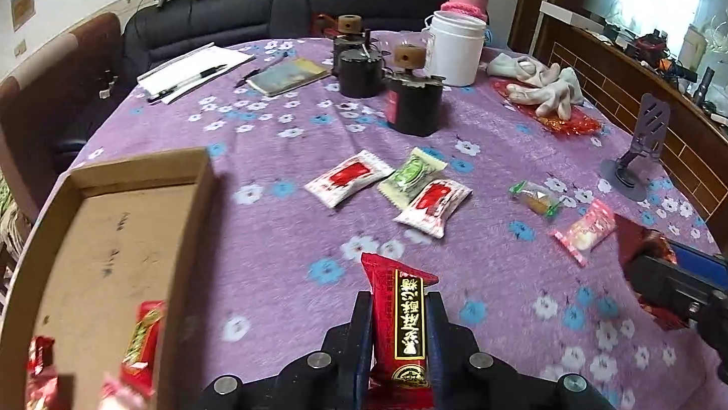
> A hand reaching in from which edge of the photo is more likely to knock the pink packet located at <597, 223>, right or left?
Right
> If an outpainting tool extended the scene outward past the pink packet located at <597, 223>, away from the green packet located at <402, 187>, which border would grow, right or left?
Right
